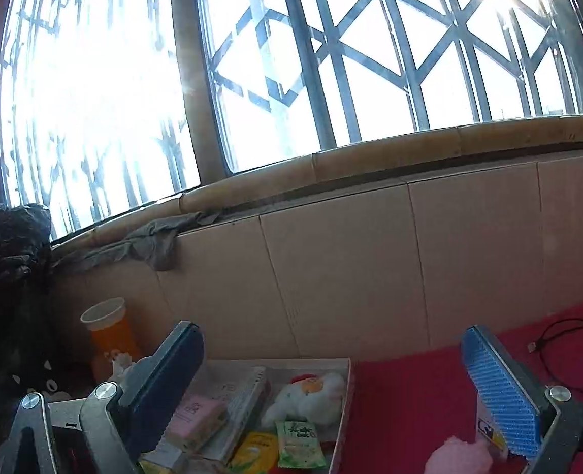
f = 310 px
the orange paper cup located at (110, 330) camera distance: 41.9 cm
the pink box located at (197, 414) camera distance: 29.7 cm
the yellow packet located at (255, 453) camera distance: 27.7 cm
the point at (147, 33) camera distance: 57.4 cm
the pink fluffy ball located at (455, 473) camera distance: 17.7 cm
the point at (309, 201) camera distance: 41.1 cm
